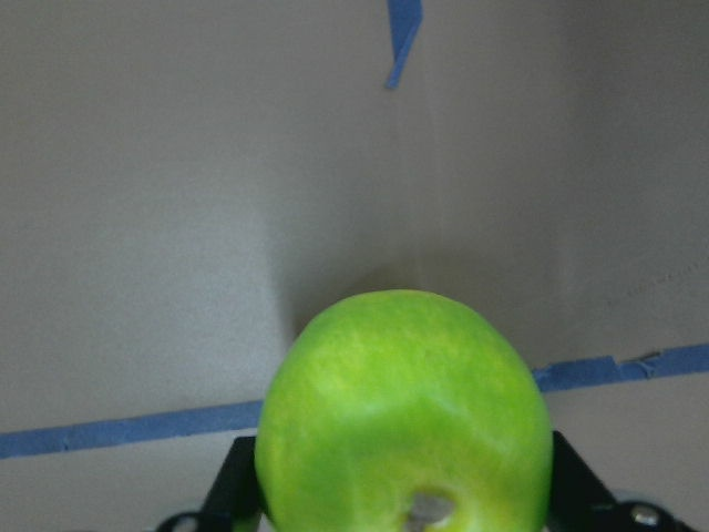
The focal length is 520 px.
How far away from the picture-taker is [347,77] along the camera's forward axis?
155 mm

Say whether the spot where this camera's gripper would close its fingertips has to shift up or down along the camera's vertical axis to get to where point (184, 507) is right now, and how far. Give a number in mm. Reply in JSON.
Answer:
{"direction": "down", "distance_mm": 30}

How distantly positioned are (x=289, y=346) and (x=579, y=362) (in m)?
0.096

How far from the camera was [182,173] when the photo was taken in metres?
0.163

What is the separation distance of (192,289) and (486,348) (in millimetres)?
97

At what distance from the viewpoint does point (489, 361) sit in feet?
0.433

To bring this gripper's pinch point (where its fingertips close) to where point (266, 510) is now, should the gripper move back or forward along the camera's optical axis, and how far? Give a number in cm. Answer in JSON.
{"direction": "back", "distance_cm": 2.7}

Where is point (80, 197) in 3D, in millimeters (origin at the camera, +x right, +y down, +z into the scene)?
(-90, -22, 167)

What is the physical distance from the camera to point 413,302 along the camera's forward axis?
0.466 ft

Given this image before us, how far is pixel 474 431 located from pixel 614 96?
10.6 cm

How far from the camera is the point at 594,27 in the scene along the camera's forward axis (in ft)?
0.488

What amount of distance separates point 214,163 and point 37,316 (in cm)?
8.3

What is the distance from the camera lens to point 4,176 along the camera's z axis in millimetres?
167

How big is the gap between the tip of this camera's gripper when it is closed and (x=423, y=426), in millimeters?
43

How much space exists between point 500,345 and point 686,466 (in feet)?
0.304

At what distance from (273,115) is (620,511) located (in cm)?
13.6

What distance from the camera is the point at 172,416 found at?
181 millimetres

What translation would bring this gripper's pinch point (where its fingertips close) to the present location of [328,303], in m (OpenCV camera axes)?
(-0.021, -0.045, 0.009)

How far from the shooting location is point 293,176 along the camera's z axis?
0.162m

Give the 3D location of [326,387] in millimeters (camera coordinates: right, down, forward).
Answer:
(-8, 30, 128)

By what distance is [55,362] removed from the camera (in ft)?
0.587

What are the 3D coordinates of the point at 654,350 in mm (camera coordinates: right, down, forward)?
(97, 28, 167)
